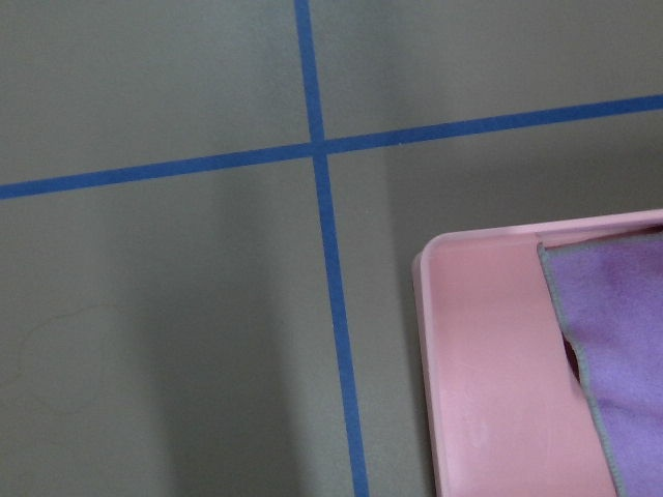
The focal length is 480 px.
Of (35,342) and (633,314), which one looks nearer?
(633,314)

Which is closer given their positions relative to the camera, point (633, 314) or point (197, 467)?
point (633, 314)

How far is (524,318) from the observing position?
1.065ft

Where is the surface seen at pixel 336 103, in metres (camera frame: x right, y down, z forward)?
(0.002, -0.099, 0.331)

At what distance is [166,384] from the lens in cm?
33.2

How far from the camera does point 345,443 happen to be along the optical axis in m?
0.33

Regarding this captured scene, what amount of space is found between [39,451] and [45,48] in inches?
11.17

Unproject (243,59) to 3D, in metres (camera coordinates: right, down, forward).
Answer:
(-0.062, -0.130, 0.333)

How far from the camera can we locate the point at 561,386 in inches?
12.75

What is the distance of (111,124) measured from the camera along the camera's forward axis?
1.100 feet

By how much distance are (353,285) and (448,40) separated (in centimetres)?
18.0

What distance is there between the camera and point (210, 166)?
0.33 m

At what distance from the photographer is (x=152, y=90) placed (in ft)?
1.10

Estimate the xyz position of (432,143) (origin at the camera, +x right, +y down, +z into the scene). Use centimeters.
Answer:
(6.8, -7.1, 32.9)

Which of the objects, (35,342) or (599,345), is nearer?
(599,345)

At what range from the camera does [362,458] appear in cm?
33.0

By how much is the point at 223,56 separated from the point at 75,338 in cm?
22.2

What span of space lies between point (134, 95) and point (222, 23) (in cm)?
8.0

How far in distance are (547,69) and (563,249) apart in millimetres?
123

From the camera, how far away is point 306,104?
33.1cm

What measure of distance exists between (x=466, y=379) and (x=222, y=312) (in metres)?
0.17
